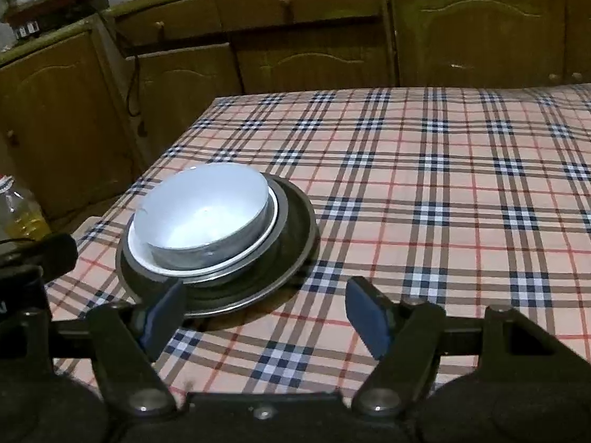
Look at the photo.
Operator: The white bowl near [204, 214] lands on which side, left or right, if the image is flipped side-to-side?
A. left B. right
Robot: B
Operator: When the white bowl near [204, 214] is dragged toward the photo's centre, which side of it leads, right or left?
A. right B. left
Robot: A
